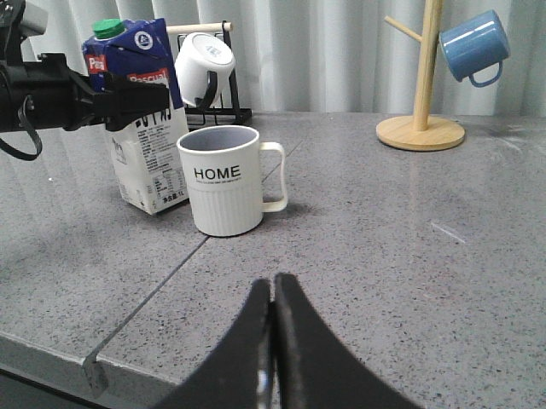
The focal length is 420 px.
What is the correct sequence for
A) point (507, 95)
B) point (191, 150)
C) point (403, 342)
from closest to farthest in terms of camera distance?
point (403, 342)
point (191, 150)
point (507, 95)

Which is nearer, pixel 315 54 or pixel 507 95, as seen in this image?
pixel 507 95

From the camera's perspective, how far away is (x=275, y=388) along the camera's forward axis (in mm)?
86

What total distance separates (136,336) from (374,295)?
187 mm

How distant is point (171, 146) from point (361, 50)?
0.460m

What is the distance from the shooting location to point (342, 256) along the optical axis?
38.8 centimetres

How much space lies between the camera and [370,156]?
0.597 metres

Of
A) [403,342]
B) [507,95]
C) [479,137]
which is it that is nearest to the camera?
[403,342]

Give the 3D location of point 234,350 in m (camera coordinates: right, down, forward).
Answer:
(-0.007, 0.029, 0.077)

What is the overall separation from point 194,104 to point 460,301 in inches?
19.96

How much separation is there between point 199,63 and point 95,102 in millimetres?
287

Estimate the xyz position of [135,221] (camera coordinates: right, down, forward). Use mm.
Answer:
(-154, 30, 480)

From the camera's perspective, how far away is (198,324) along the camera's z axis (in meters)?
0.325

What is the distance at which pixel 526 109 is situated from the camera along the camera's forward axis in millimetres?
732

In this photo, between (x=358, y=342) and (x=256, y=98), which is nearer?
(x=358, y=342)

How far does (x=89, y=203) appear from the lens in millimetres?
534

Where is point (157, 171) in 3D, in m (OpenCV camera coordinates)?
(-0.124, -0.025, 0.462)

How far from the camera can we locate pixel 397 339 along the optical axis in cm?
29.6

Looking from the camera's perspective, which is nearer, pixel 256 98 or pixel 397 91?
pixel 397 91

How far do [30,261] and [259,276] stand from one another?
237mm

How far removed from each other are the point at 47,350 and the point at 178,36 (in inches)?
23.32

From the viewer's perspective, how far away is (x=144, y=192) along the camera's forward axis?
0.463 metres

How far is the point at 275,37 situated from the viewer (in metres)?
0.777
